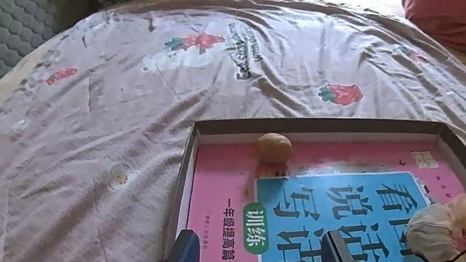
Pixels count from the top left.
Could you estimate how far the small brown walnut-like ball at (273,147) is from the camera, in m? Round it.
0.28 meters
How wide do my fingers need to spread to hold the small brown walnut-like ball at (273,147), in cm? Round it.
3 centimeters
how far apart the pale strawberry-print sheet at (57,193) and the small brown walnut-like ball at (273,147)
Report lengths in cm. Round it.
23 centimeters
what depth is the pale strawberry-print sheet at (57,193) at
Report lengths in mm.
236 millimeters
